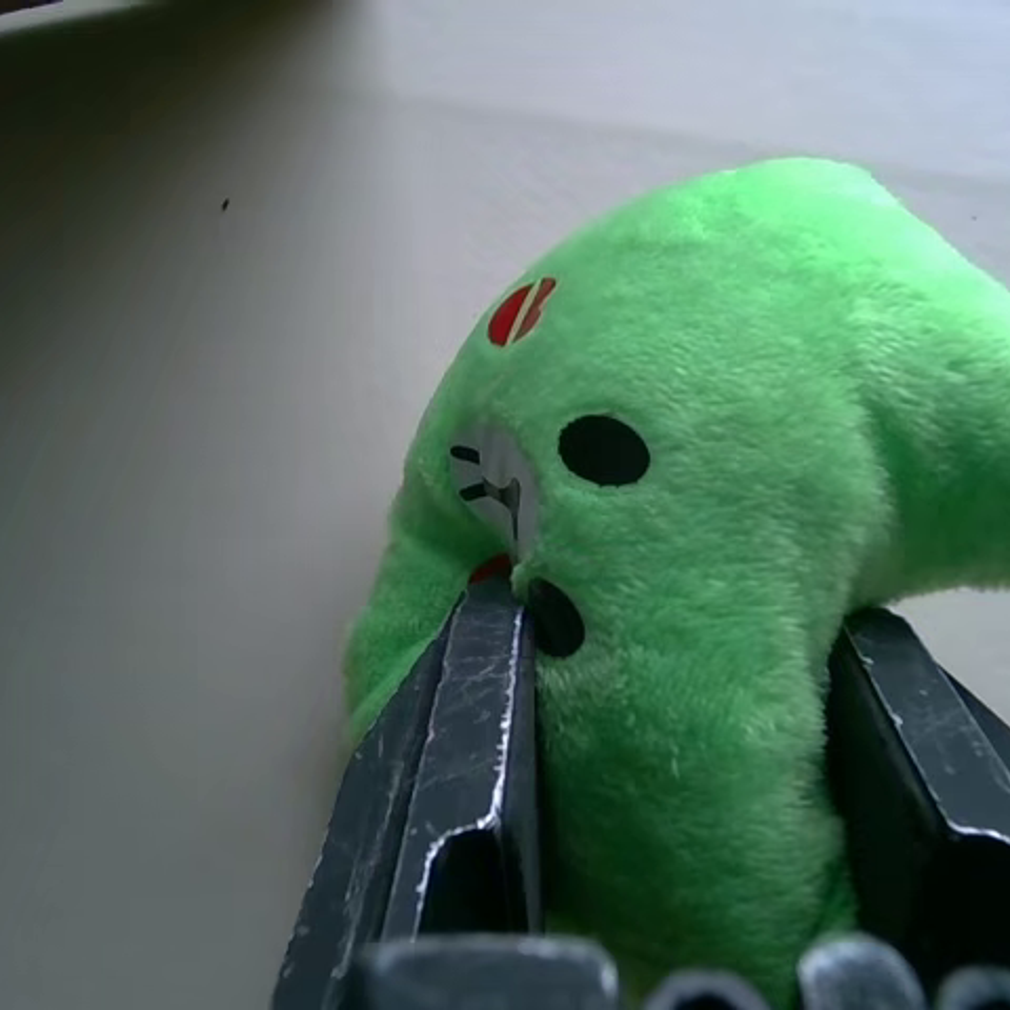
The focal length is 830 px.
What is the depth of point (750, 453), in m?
0.073
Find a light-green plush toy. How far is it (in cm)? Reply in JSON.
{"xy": [771, 485], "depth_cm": 7.3}
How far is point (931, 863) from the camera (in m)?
0.061
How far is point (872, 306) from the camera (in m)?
0.080
